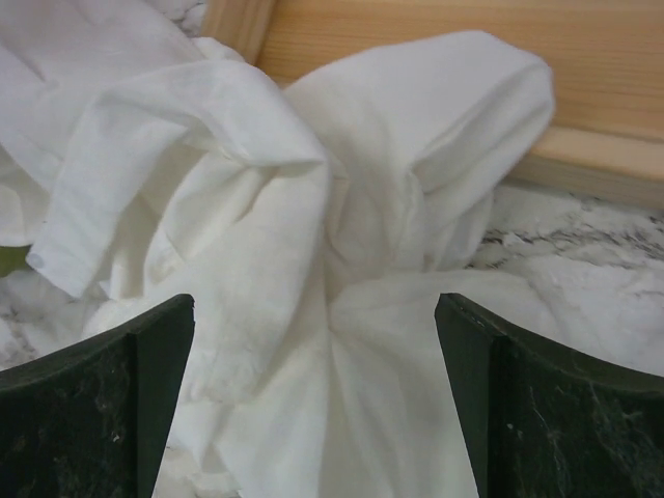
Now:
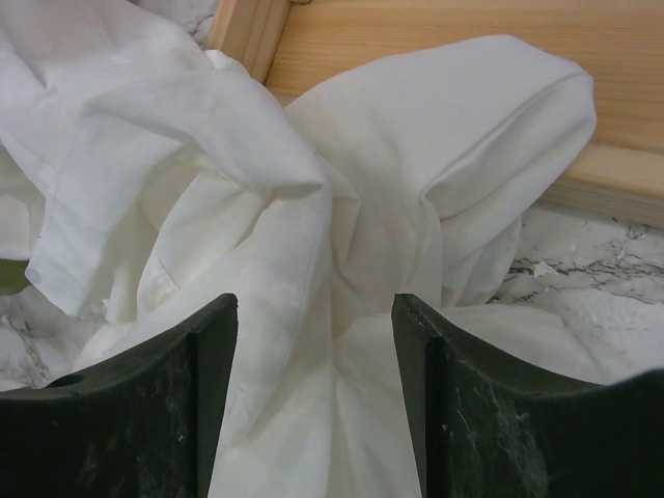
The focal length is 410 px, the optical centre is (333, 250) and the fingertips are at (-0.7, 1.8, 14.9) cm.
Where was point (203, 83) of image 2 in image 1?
[212, 71]
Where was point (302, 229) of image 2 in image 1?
[303, 201]
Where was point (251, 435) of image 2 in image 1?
[256, 391]
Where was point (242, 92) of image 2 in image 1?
[248, 79]
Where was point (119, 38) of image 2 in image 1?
[108, 31]
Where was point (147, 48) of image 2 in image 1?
[137, 39]
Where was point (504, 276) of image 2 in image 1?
[478, 245]
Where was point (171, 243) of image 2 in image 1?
[177, 219]
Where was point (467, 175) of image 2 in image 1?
[447, 153]
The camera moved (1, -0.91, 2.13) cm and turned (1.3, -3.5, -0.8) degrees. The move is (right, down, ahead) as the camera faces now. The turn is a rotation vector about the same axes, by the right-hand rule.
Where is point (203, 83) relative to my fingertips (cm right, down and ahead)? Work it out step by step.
In image 1: (212, 71)
Lens distortion: small
With the camera's turn undone = (212, 71) rotated by (-1.3, 3.5, 0.8) degrees = (242, 83)
Parallax in x = 242 - 203 = 39 px
Pixels from centre = 242 - 333 = -91 px
Depth = (focal length * move right - pixels from centre * move ahead) / parallax = (410 * 1 - (-91) * 2.13) / 39 = (410 - (-193.83)) / 39 = 603.83 / 39 = 15.5 cm
Right of the camera = (x - centre x) * depth / focal length = (203 - 333) * 15.5 / 410 = -4.9 cm
Down from the camera = (y - centre y) * depth / focal length = (83 - 250) * 15.5 / 410 = -6.3 cm
From the fingertips = (right, down, depth) - fingertips = (-4.9, -6.3, 15.5) - (-0.7, 1.8, 14.9) = (-4.2, -8.1, 0.6) cm
Is that point where the fingertips would close? no
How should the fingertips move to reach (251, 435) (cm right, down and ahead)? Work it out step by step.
In image 1: (256, 391)
Lens distortion: small
With the camera's turn undone = (256, 391) rotated by (-1.3, 3.5, 0.8) degrees = (279, 399)
Parallax in y = 399 - 435 = -36 px
Pixels from centre = 399 - 250 = 149 px
Depth = (focal length * move down - pixels from centre * move ahead) / parallax = (410 * (-0.91) - 149 * 2.13) / (-36) = (-373.1 - 317.37) / (-36) = -690.47 / (-36) = 19.2 cm
Right of the camera = (x - centre x) * depth / focal length = (251 - 333) * 19.2 / 410 = -3.8 cm
Down from the camera = (y - centre y) * depth / focal length = (435 - 250) * 19.2 / 410 = 8.7 cm
From the fingertips = (right, down, depth) - fingertips = (-3.8, 8.7, 19.2) - (-0.7, 1.8, 14.9) = (-3.1, 6.9, 4.3) cm
Is that point where the fingertips would close? no
